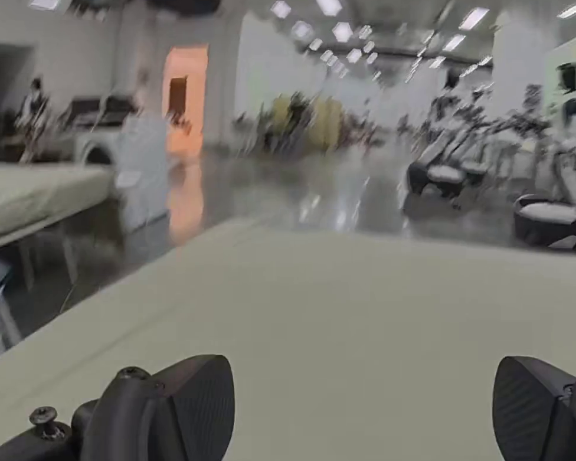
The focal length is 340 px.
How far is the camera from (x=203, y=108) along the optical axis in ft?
23.227

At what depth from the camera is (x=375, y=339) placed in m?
0.567

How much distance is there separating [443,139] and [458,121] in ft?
0.931

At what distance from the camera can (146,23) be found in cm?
623.3

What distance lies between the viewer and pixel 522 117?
1933mm

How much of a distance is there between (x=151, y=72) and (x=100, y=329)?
786.7cm

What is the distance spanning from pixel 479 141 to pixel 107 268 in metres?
4.780

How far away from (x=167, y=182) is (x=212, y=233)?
1913mm

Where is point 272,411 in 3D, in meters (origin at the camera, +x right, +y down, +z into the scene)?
(-0.031, 0.246, 0.423)

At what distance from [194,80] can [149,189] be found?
539.7cm

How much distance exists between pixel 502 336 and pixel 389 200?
11.275 ft

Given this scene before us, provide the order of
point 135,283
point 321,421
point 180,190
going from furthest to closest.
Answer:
point 180,190
point 135,283
point 321,421

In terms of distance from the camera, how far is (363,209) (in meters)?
3.405

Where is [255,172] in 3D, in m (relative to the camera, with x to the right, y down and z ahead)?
(-0.544, -0.946, 5.475)

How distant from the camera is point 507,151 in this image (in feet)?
10.676

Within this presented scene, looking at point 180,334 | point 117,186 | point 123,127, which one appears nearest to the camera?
point 180,334

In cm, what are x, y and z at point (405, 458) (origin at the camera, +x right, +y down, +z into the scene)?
(12.5, 27.9, 32.9)

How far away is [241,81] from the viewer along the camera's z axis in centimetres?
682.9

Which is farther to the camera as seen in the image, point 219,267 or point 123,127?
point 123,127

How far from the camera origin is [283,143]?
275.16 inches

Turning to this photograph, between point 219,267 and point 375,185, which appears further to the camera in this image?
point 375,185

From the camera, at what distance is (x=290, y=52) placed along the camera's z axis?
753.8 centimetres

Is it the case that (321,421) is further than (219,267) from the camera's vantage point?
No
